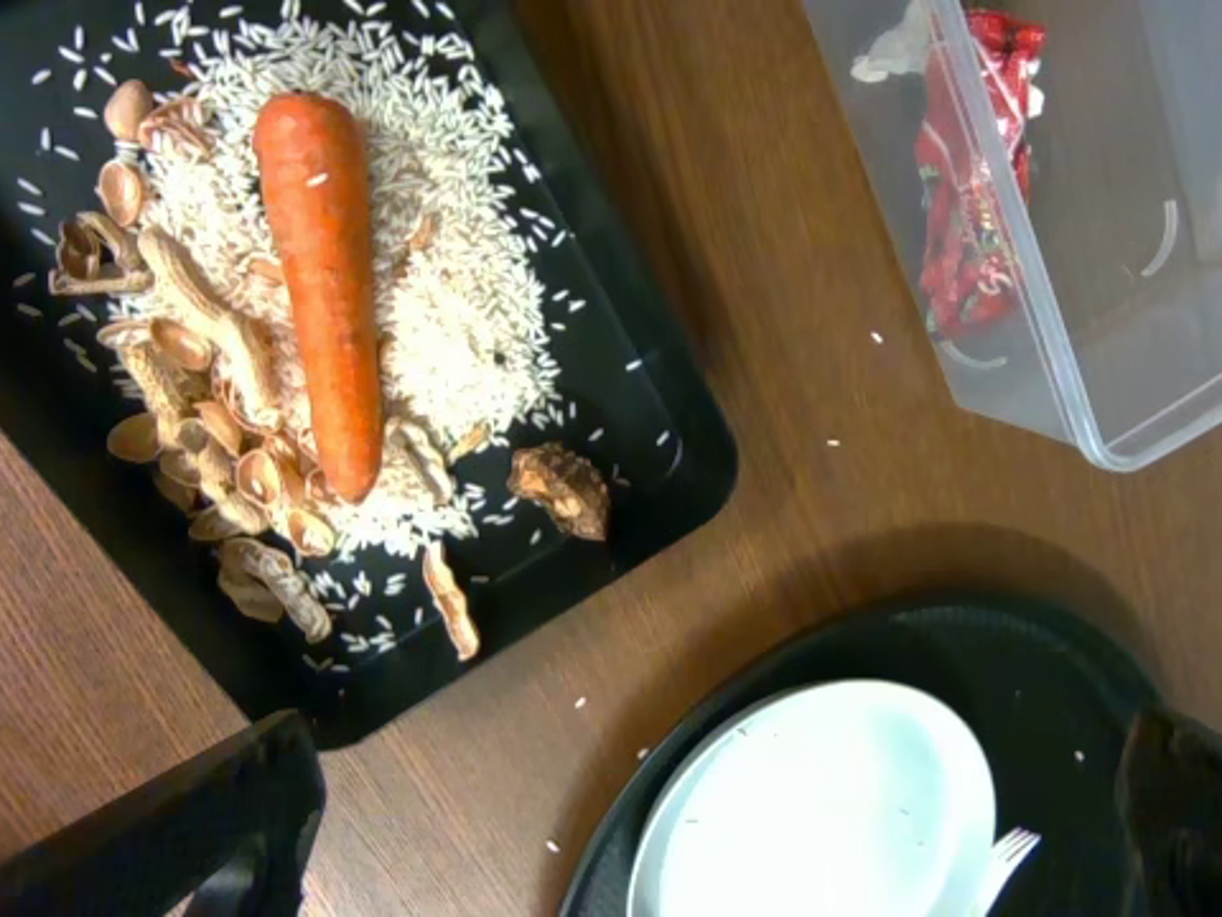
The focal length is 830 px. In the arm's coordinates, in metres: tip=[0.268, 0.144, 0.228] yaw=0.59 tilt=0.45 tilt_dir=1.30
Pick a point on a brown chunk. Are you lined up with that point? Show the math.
Brown chunk: at (558, 482)
Spot straight below the gripper: (511, 451)
Error right in the image ≈ 0.016 m
Error up in the image ≈ -0.011 m
Image right, in the arm's axes = (cos(yaw), sin(yaw)) = (cos(0.59), sin(0.59)) = (0.831, 0.556)
Image up, in the arm's axes = (-sin(yaw), cos(yaw)) = (-0.556, 0.831)
Move = error right * image right + error up * image up = 0.016 * (0.831, 0.556) + (-0.011) * (-0.556, 0.831) = (0.019, 0.000) m
New position = tip + move = (0.268, 0.144) + (0.019, 0.000) = (0.287, 0.144) m
Length of the move = sqrt(0.019^2 + 0.000^2) = 0.019 m
Lined up (within 0.02 m)? 0.019 < 0.02, so yes
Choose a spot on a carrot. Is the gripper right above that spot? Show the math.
Carrot: at (309, 136)
Spot straight below the gripper: (511, 451)
Error right in the image ≈ -0.059 m
Error up in the image ≈ 0.104 m
Image right, in the arm's axes = (cos(yaw), sin(yaw)) = (cos(0.59), sin(0.59)) = (0.831, 0.556)
Image up, in the arm's axes = (-sin(yaw), cos(yaw)) = (-0.556, 0.831)
Move = error right * image right + error up * image up = -0.059 * (0.831, 0.556) + 0.104 * (-0.556, 0.831) = (-0.107, 0.054) m
New position = tip + move = (0.268, 0.144) + (-0.107, 0.054) = (0.161, 0.198) m
Length of the move = sqrt((-0.107)^2 + 0.054^2) = 0.120 m
Lined up (within 0.02 m)? 0.120 >= 0.02, so no
